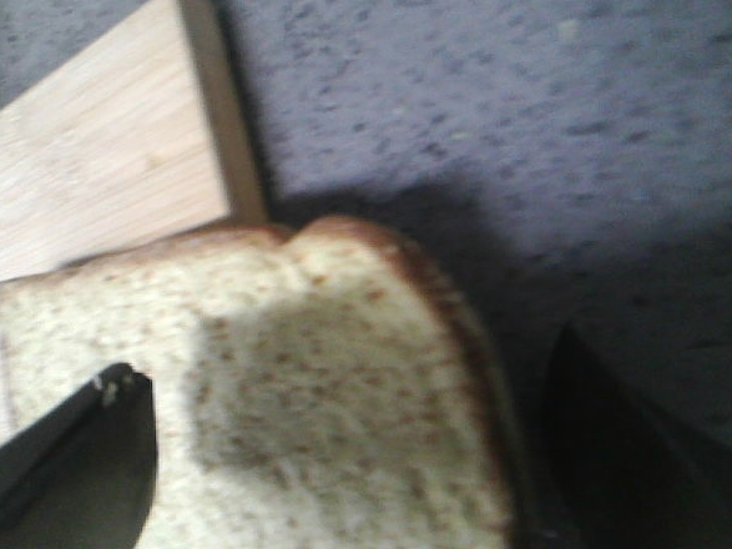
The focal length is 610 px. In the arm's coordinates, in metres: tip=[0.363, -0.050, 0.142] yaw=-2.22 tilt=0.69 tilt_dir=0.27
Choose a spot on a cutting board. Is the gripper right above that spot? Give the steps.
Cutting board: at (124, 152)
Going straight down, the gripper lands at: (355, 400)
Error right in the image ≈ -0.085 m
Error up in the image ≈ 0.060 m
Image right, in the arm's axes = (cos(yaw), sin(yaw)) = (cos(-2.22), sin(-2.22)) = (-0.605, -0.797)
Image up, in the arm's axes = (-sin(yaw), cos(yaw)) = (0.797, -0.605)
Move = error right × image right + error up × image up = -0.085 × (-0.605, -0.797) + 0.060 × (0.797, -0.605) = (0.099, 0.031) m
Target = tip + move = (0.363, -0.050) + (0.099, 0.031) = (0.462, -0.019) m
Length of the move = √(0.099² + 0.031²) = 0.104 m
Lined up (within 0.02 m)? 0.104 ≥ 0.02, so no
